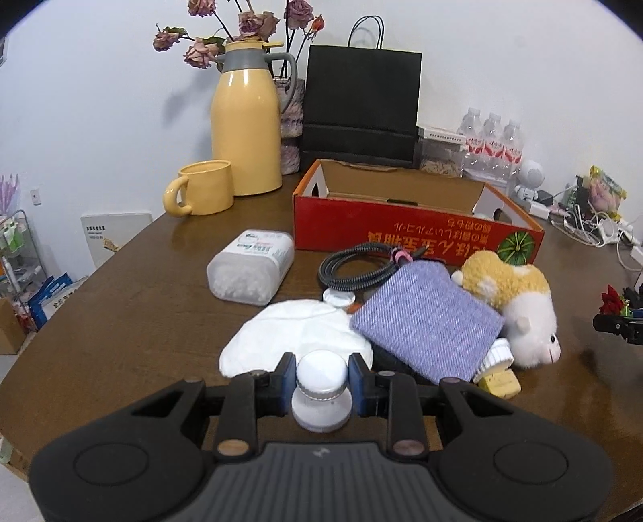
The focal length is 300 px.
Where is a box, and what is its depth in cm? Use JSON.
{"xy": [345, 205], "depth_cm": 32.2}
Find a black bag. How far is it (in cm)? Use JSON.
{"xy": [360, 100], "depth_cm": 55.2}
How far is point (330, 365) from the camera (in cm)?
14.3
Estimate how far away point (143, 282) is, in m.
0.302
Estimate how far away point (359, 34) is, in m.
0.532
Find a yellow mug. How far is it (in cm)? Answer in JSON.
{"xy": [204, 184], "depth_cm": 43.2}
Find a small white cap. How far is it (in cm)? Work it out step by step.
Position in the image: (347, 298)
Opposite edges: (322, 296), (354, 301)
Size in the image = √((354 − 322)² + (301 − 296)²) = 32 px
Actual size ≈ 3.0 cm
Distance = focal length × actual size / size in the image = 300 × 3.0 / 32 = 28.1 cm
